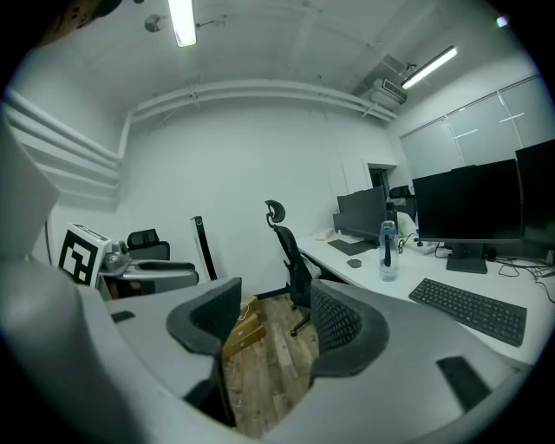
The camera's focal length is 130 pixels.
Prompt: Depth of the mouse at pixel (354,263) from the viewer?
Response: Roughly 2.2 ft.

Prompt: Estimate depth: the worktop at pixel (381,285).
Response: Roughly 1.4 ft.

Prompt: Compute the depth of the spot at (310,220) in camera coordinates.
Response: Roughly 6.0 ft.

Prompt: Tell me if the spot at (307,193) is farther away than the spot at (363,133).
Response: No.

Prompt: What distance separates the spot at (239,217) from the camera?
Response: Roughly 5.4 ft.

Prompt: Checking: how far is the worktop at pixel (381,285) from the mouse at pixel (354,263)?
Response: Roughly 0.8 ft.

